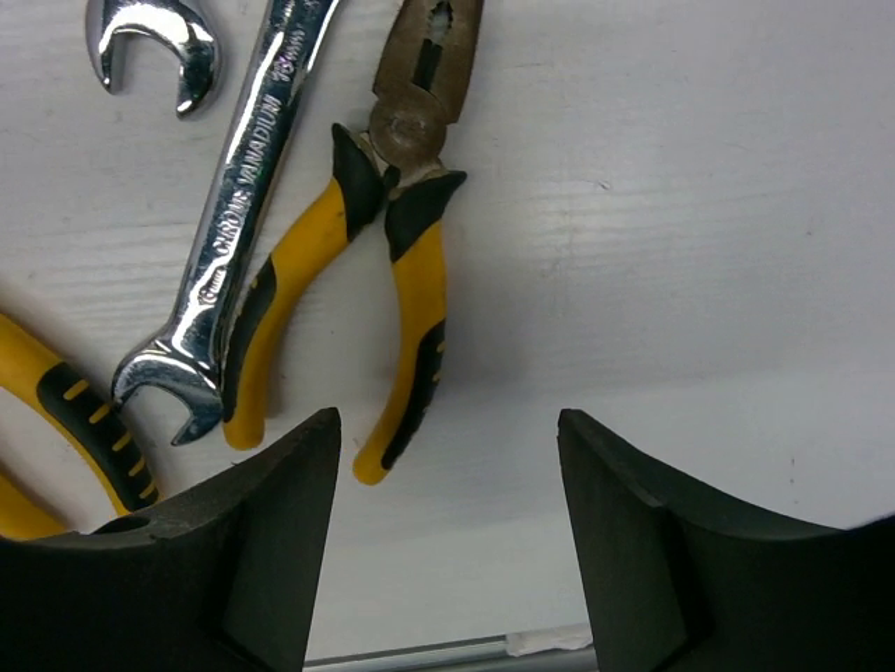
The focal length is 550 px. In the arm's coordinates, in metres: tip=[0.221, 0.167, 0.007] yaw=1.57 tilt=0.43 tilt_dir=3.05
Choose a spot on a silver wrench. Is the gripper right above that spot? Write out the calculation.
Silver wrench: at (245, 212)
Where the gripper would land: (444, 385)
Gap right in the image ≈ -0.051 m
Gap up in the image ≈ 0.054 m
Image right, in the arm's axes = (cos(yaw), sin(yaw)) = (cos(1.57), sin(1.57)) = (0.001, 1.000)
Image up, in the arm's axes = (-sin(yaw), cos(yaw)) = (-1.000, 0.001)
Move = gap right × image right + gap up × image up = -0.051 × (0.001, 1.000) + 0.054 × (-1.000, 0.001) = (-0.054, -0.051) m
New position = tip + move = (0.221, 0.167) + (-0.054, -0.051) = (0.167, 0.116) m
Distance to move = √((-0.054)² + (-0.051)²) = 0.074 m
Lined up (within 0.02 m)? 0.074 ≥ 0.02, so no
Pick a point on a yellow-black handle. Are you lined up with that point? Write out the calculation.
Yellow-black handle: at (70, 419)
Where the gripper would land: (444, 385)
Gap right in the image ≈ -0.104 m
Gap up in the image ≈ 0.001 m
Image right, in the arm's axes = (cos(yaw), sin(yaw)) = (cos(1.57), sin(1.57)) = (0.001, 1.000)
Image up, in the arm's axes = (-sin(yaw), cos(yaw)) = (-1.000, 0.001)
Move = gap right × image right + gap up × image up = -0.104 × (0.001, 1.000) + 0.001 × (-1.000, 0.001) = (-0.001, -0.104) m
New position = tip + move = (0.221, 0.167) + (-0.001, -0.104) = (0.220, 0.063) m
Distance to move = √((-0.001)² + (-0.104)²) = 0.104 m
Lined up (within 0.02 m)? 0.104 ≥ 0.02, so no
